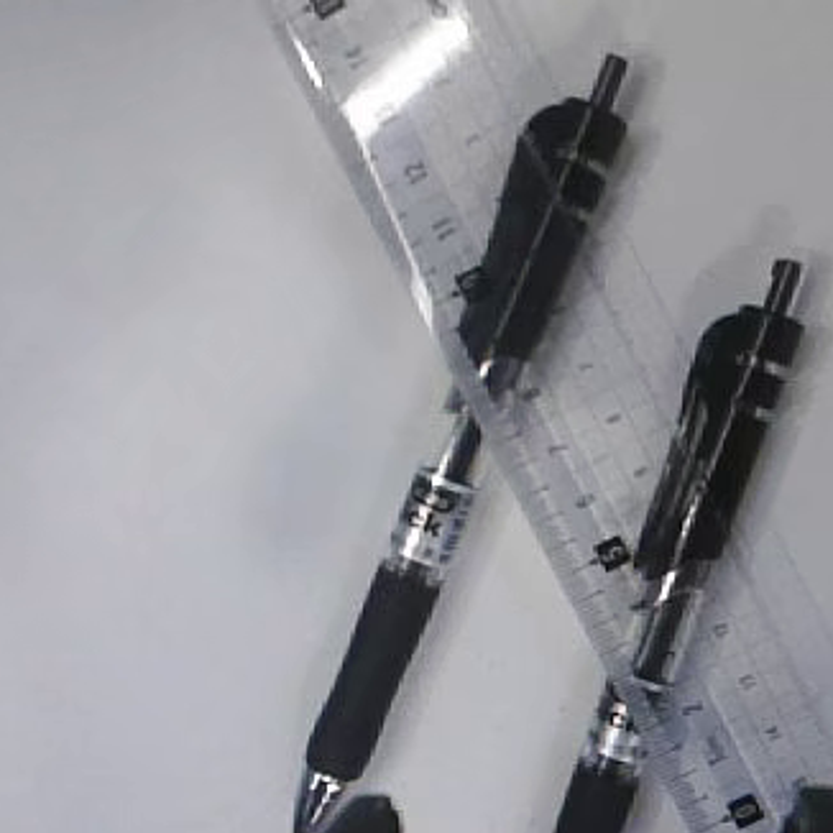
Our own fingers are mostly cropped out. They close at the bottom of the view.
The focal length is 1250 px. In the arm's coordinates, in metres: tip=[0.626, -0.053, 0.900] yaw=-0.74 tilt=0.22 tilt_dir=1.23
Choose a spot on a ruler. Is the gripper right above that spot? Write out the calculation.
Ruler: at (588, 466)
Where the gripper would land: (622, 584)
Gap right in the image ≈ -0.005 m
Gap up in the image ≈ 0.021 m
Image right, in the arm's axes = (cos(yaw), sin(yaw)) = (cos(-0.74), sin(-0.74)) = (0.738, -0.674)
Image up, in the arm's axes = (-sin(yaw), cos(yaw)) = (0.674, 0.738)
Move = gap right · image right + gap up · image up = -0.005 · (0.738, -0.674) + 0.021 · (0.674, 0.738) = (0.010, 0.019) m
Target = tip + move = (0.626, -0.053) + (0.010, 0.019) = (0.636, -0.034) m
Distance to move = √(0.010² + 0.019²) = 0.021 m
Lined up (within 0.02 m)? 0.021 ≥ 0.02, so no
